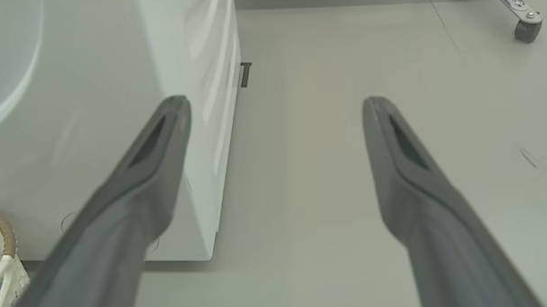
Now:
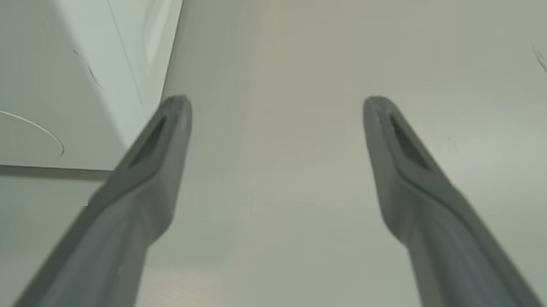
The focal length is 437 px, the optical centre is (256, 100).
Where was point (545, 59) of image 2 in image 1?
[528, 151]
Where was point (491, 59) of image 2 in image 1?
[482, 155]
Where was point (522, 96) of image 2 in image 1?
[511, 182]
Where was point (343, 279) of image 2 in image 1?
out of view
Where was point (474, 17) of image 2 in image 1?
[465, 122]
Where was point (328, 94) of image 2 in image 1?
[351, 192]
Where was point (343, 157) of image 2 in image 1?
[368, 241]
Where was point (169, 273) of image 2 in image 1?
out of view
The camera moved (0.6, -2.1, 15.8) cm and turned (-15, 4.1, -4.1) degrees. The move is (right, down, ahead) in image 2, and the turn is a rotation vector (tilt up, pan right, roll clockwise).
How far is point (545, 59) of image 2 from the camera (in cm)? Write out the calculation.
Match in image 1: (528, 151)
Lens distortion: small
Corrected for the turn = (528, 151) rotated by (15, -4.1, 4.1) degrees = (486, 54)
Shift in x = 486 - 545 = -59 px
Pixels from centre = 486 - 256 = 230 px
Depth = (focal length · move right - pixels from centre · move ahead) / shift = (437 · 0.6 - 230 · 15.8) / (-59) = (262.2 - 3634) / (-59) = -3371.8 / (-59) = 57.1 cm
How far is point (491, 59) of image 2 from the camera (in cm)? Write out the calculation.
Match in image 1: (482, 155)
Lens distortion: small
Corrected for the turn = (482, 155) rotated by (15, -4.1, 4.1) degrees = (443, 55)
Shift in x = 443 - 491 = -48 px
Pixels from centre = 443 - 256 = 187 px
Depth = (focal length · move right - pixels from centre · move ahead) / shift = (437 · 0.6 - 187 · 15.8) / (-48) = (262.2 - 2954.6) / (-48) = -2692.4 / (-48) = 56.1 cm
